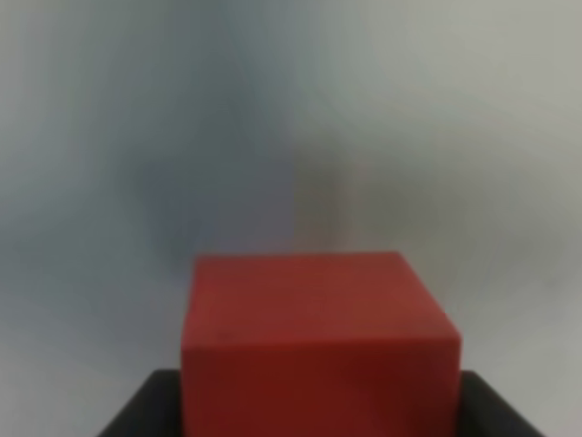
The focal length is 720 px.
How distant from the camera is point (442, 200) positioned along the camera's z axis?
0.18 metres

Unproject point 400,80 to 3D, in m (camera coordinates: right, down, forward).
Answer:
(0.026, -0.032, 0.168)

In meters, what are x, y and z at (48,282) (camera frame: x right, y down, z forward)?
(-0.059, 0.016, 0.177)

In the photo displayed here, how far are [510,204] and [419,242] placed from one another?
0.02 meters

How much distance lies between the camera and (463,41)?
0.546ft

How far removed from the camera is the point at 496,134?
0.17m

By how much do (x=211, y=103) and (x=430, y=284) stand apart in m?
0.07

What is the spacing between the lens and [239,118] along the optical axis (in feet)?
0.55

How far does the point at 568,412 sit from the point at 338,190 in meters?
0.09

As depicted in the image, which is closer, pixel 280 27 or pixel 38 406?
pixel 280 27

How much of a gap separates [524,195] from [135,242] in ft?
0.32

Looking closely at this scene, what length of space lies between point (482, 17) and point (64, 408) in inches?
5.53

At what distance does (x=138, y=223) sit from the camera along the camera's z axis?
0.571 feet

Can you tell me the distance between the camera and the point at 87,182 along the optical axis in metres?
0.17

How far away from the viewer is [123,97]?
0.544ft

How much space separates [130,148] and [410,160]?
0.219 feet

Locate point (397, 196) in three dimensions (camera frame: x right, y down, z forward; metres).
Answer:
(0.026, -0.005, 0.175)

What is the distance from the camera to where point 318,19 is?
0.537 ft

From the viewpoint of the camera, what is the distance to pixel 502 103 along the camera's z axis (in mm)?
171
